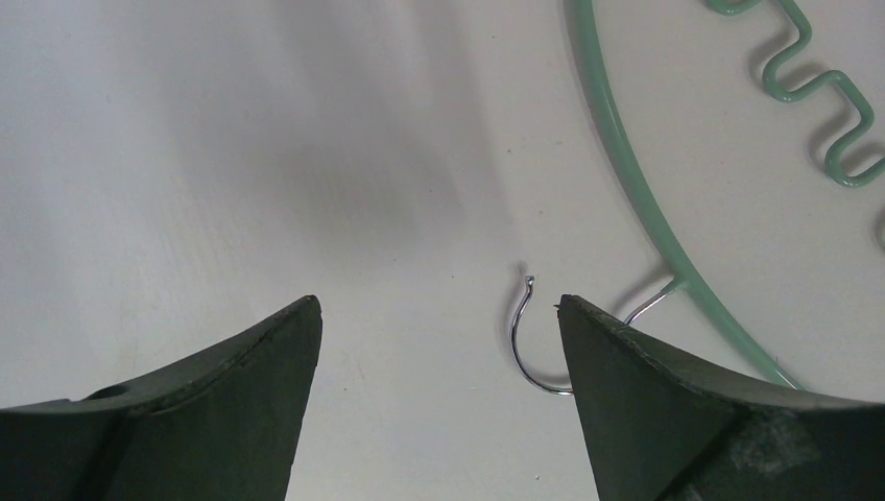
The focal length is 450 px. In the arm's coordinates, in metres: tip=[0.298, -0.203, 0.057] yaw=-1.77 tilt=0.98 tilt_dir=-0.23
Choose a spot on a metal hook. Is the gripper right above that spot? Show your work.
Metal hook: pixel (542, 386)
Going straight down, the gripper lands at: (436, 303)
Error right in the picture ≈ 0.046 m
Error up in the picture ≈ -0.037 m
Picture right, in the arm's axes = (cos(yaw), sin(yaw)) = (cos(-1.77), sin(-1.77)) = (-0.198, -0.980)
Picture up, in the arm's axes = (-sin(yaw), cos(yaw)) = (0.980, -0.198)
Move = error right × picture right + error up × picture up = 0.046 × (-0.198, -0.980) + (-0.037) × (0.980, -0.198) = (-0.045, -0.038) m
Goal = tip + move = (0.298, -0.203) + (-0.045, -0.038) = (0.253, -0.241) m
Distance to move = √((-0.045)² + (-0.038)²) = 0.059 m
Lined up (within 0.02 m)? 0.059 ≥ 0.02, so no
